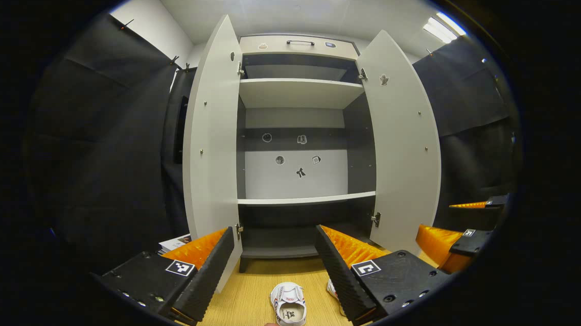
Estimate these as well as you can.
Range to point (x=202, y=229)? A rough figure will do.
Roughly 0.22 m.

Range to point (x=332, y=186)? A rough figure will do.
Roughly 0.74 m.

Range to point (x=309, y=271)? A rough figure will do.
Roughly 0.46 m.

Range to point (x=328, y=141)? A rough figure will do.
Roughly 0.74 m.

Range to point (x=315, y=218)? A rough figure will do.
Roughly 0.71 m.

Range to point (x=197, y=98)? A rough figure will do.
Roughly 0.21 m.

